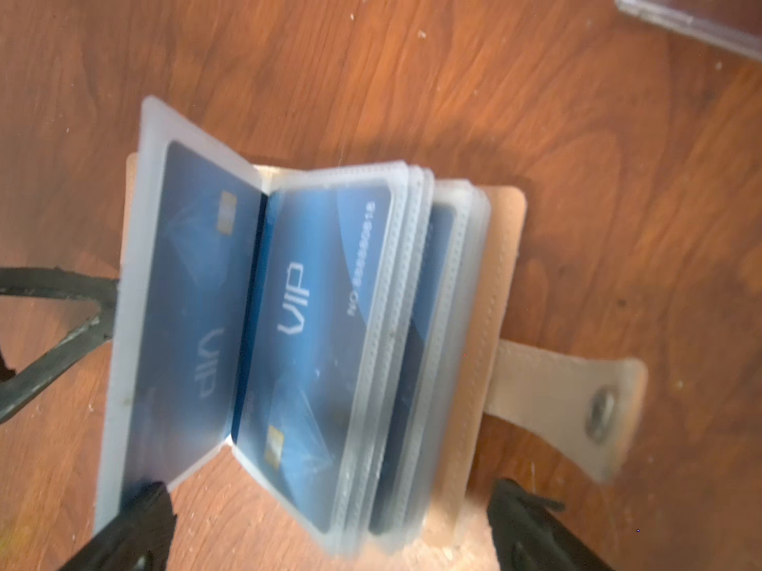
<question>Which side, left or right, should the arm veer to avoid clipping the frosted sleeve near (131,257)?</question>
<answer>Right.</answer>
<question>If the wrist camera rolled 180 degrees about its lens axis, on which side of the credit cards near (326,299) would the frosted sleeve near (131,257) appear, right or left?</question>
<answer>Right.</answer>
